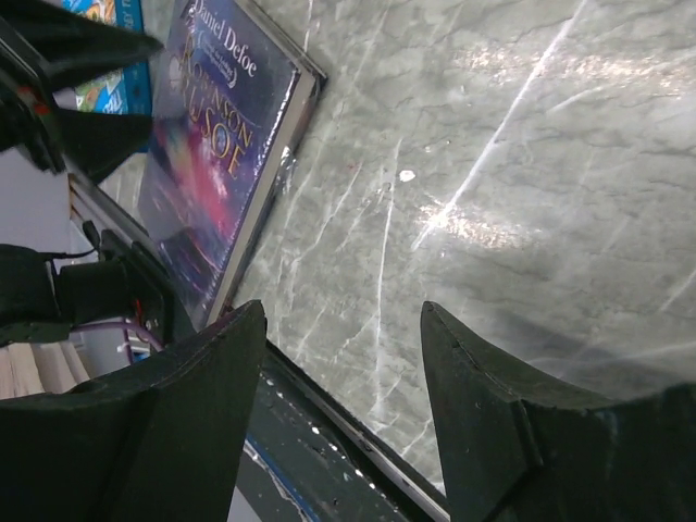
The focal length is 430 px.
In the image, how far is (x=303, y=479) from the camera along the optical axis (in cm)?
27.7

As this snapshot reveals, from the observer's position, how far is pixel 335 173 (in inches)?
8.72

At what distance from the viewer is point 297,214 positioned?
0.816ft

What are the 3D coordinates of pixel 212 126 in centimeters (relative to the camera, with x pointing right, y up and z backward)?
(-9.0, 8.3, -26.7)

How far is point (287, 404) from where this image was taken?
0.923 ft

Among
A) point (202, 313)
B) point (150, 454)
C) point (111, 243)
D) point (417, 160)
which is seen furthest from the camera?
point (111, 243)

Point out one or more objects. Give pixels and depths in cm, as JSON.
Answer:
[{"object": "dark starry book", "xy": [219, 152], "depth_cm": 26.6}]

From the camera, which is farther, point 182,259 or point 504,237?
point 182,259

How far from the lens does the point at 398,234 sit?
0.642 ft

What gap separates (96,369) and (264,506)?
47.6cm

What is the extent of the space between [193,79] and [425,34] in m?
0.174

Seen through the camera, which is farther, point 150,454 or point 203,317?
point 203,317

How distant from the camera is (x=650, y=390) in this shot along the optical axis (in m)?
0.130

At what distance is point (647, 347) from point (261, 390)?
0.797ft

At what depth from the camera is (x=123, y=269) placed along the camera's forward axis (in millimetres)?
449

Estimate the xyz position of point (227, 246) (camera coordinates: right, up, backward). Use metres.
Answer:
(-0.084, 0.008, -0.279)

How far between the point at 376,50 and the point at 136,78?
0.284 m

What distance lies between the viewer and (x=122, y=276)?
0.444 metres
